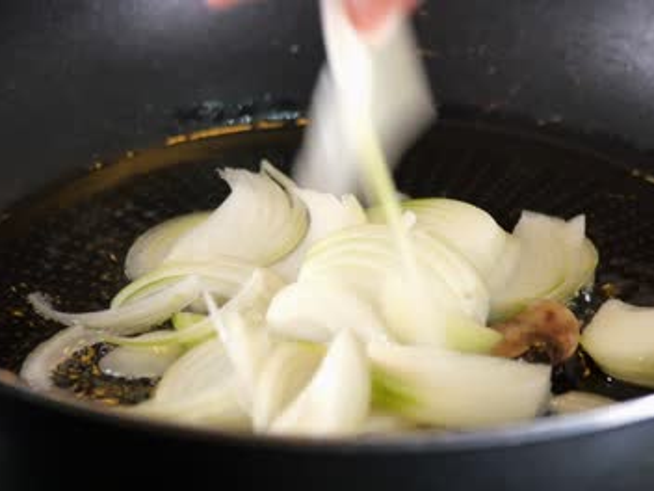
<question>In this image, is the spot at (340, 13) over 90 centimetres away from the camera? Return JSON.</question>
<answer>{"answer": false}</answer>
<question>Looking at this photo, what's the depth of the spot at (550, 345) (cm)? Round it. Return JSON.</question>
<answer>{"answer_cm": 59}</answer>
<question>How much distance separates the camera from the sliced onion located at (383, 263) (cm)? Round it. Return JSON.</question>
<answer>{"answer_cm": 59}</answer>
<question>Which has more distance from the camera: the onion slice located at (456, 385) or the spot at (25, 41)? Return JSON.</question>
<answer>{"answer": "spot at (25, 41)"}</answer>
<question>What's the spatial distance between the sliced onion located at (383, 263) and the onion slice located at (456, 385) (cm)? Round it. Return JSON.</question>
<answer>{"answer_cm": 6}</answer>
